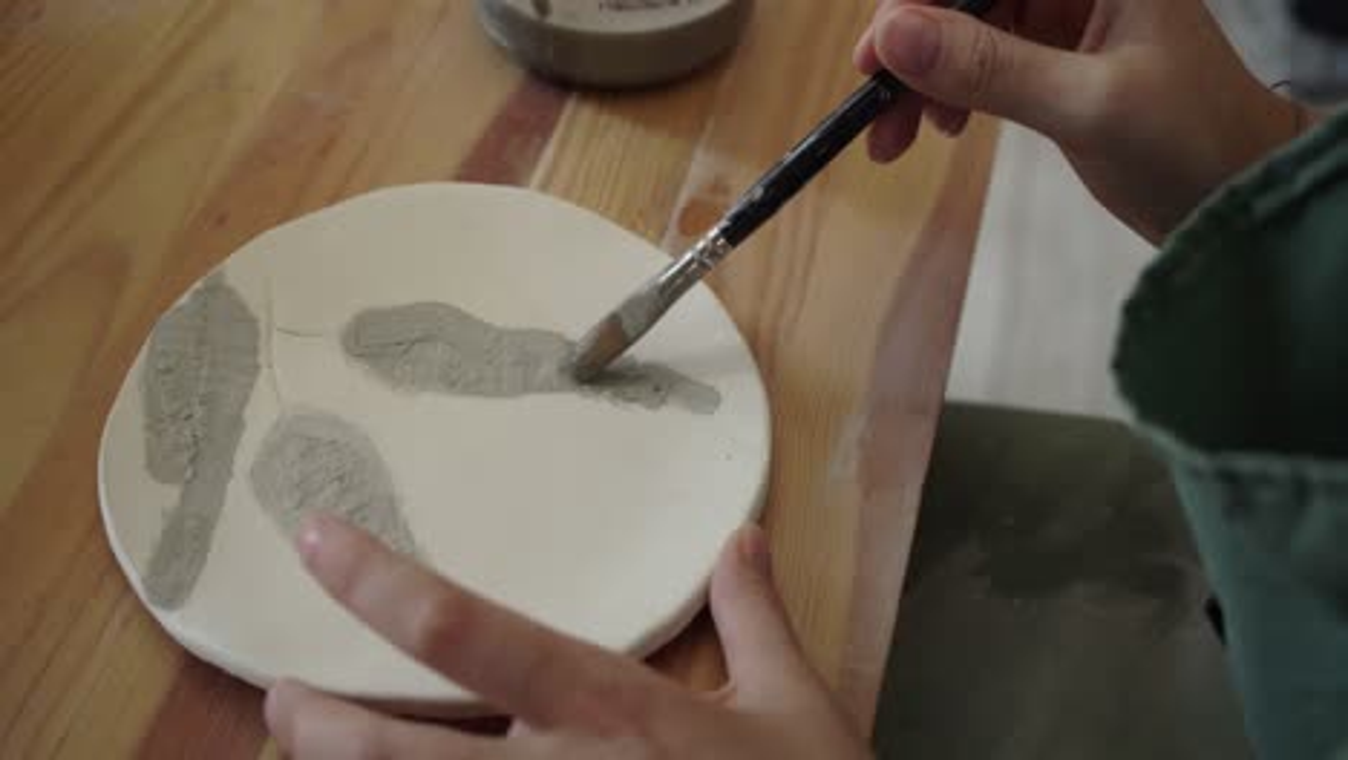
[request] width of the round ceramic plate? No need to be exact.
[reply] Approx. 21 centimetres.
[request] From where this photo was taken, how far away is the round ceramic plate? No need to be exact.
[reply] Approx. 61 centimetres.
